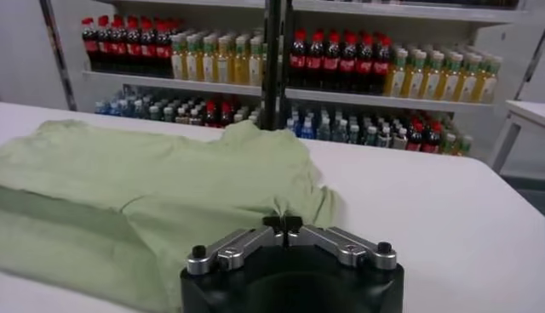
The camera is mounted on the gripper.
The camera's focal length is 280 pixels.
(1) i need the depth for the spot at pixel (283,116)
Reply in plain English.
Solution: The spot at pixel (283,116) has a depth from the camera of 51.9 inches.
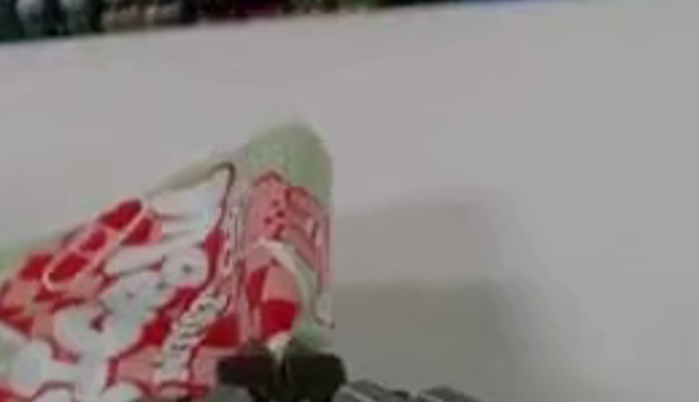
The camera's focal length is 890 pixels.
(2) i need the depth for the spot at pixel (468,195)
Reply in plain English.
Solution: The spot at pixel (468,195) has a depth from the camera of 14.6 inches.
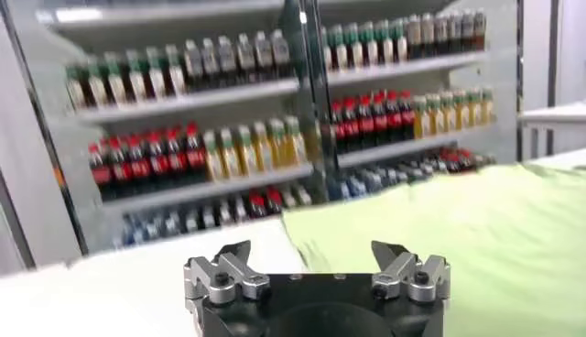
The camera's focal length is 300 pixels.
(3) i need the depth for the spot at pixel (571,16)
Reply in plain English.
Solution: The spot at pixel (571,16) has a depth from the camera of 85.0 inches.
